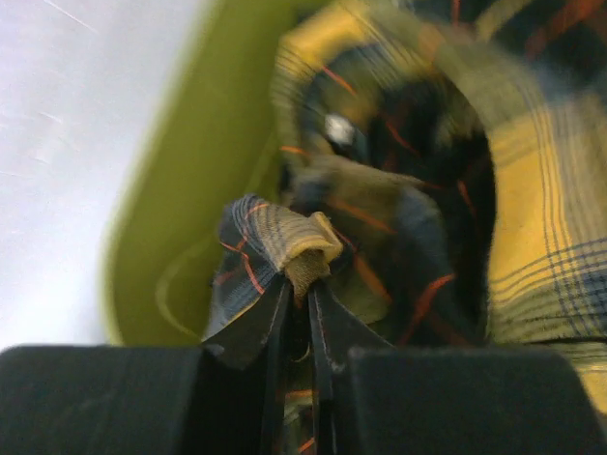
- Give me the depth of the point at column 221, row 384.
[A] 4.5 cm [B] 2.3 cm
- A
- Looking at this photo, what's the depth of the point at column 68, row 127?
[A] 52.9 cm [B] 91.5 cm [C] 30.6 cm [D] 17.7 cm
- C
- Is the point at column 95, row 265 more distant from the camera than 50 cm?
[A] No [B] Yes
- A
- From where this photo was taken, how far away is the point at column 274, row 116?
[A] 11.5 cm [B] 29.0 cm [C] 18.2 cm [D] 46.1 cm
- B
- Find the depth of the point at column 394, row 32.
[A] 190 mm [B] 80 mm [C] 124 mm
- A
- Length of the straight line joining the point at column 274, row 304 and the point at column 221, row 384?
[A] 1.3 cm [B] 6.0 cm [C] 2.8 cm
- B
